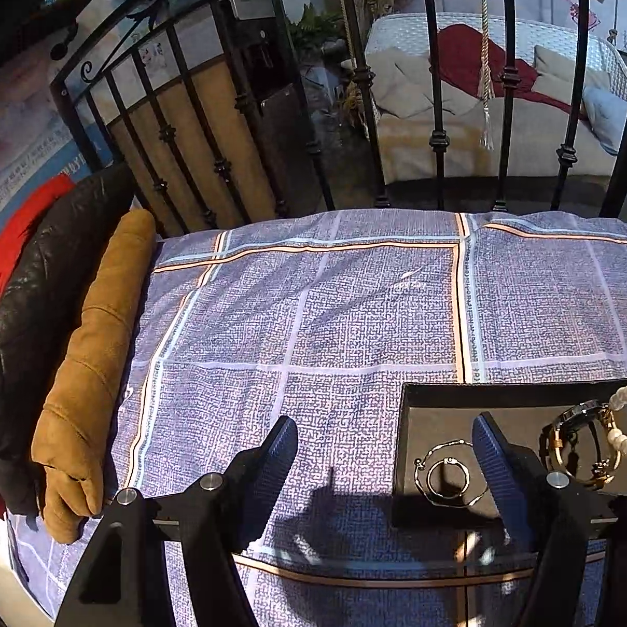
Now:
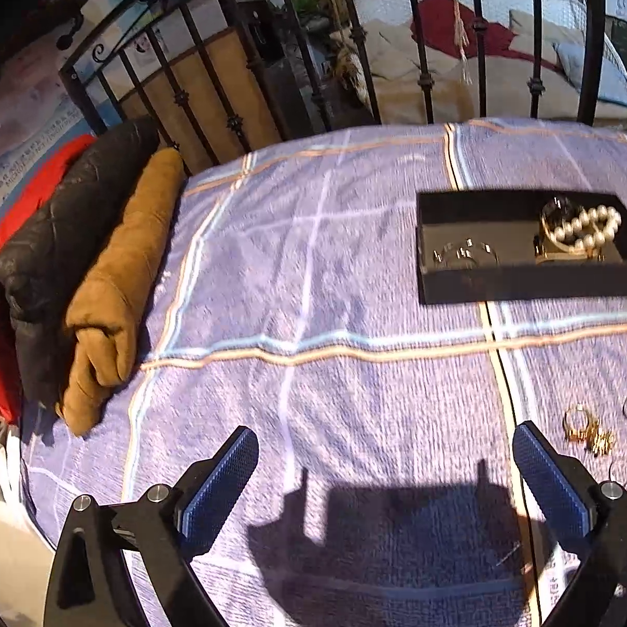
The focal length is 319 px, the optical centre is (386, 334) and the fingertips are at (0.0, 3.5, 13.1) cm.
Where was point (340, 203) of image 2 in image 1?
[313, 348]
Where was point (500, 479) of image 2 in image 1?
out of view
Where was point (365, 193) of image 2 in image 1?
[345, 337]
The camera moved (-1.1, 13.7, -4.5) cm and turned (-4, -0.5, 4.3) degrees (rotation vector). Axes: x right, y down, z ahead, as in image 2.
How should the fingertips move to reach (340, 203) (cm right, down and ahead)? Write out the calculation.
In image 1: (313, 348)
Lens distortion: too large to triangulate
Depth ≈ 31.6 cm
Right of the camera ≈ -4.8 cm
Down from the camera ≈ -14.0 cm
Offset = (right, down, depth) - fingertips = (-4.8, -14.0, 31.6) - (0.0, 3.5, 13.1) = (-4.8, -17.5, 18.5) cm
Between the fingers? no
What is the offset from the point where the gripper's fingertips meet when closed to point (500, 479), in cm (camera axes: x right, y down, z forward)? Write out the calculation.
In image 1: out of view, so can't triangulate
Depth ≈ 16.2 cm
Right of the camera ≈ 6.6 cm
Down from the camera ≈ 8.4 cm
Offset = (right, down, depth) - fingertips = (6.6, 8.4, 16.2) - (0.0, 3.5, 13.1) = (6.6, 4.9, 3.1) cm
Between the fingers? no
